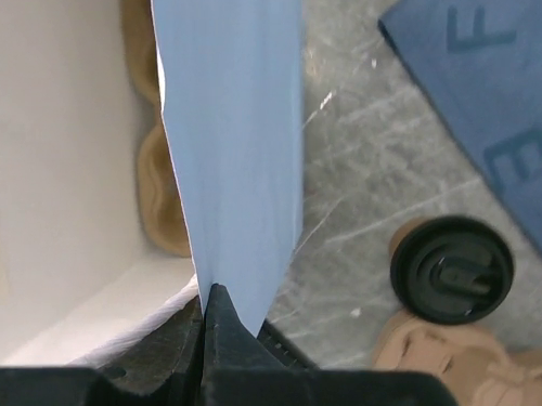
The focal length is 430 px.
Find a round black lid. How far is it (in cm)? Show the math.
Pixel: (452, 265)
Endpoints: (452, 215), (452, 324)
Span in pixels = 324 - 215 = 109 px
Physical span: about 8.3 cm
Distance = focal length * physical span / span in pixels = 430 * 8.3 / 109 = 32.7 cm
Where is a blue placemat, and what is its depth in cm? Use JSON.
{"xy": [479, 44], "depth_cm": 36.6}
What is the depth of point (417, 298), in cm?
32.7
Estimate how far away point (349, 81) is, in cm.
39.9
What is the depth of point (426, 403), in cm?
3.2
